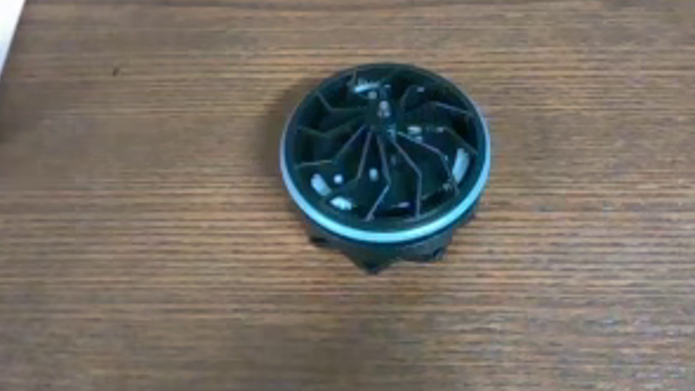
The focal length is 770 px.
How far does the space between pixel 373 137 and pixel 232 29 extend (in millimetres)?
78

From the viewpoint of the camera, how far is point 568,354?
186 millimetres

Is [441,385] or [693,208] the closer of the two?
[441,385]

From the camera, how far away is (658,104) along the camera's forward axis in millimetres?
222

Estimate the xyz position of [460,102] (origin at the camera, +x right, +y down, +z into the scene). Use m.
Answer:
(0.029, -0.024, 0.195)

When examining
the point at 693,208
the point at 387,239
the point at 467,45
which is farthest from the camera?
the point at 467,45

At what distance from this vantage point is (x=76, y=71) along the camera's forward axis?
0.237m

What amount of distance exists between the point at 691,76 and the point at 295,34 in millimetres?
121

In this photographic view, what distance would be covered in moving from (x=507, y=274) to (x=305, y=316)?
0.175ft

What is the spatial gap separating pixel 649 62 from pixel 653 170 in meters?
0.039

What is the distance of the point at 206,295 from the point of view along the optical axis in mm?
199

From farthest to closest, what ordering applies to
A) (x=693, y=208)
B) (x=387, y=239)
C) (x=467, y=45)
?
(x=467, y=45) → (x=693, y=208) → (x=387, y=239)

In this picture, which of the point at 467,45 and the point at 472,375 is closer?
the point at 472,375

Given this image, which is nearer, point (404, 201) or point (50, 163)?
point (404, 201)

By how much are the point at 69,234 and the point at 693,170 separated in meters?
0.173

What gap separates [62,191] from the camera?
0.709 feet

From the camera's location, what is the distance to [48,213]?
0.698 feet

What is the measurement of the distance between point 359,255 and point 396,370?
0.097 feet

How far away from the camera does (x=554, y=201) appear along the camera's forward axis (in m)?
0.207

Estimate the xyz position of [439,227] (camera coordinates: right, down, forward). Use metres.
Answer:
(0.022, 0.008, 0.180)

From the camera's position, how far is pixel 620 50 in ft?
0.761

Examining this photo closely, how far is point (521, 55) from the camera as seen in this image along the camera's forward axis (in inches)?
9.17

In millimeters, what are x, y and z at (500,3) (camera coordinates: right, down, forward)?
(49, -61, 244)
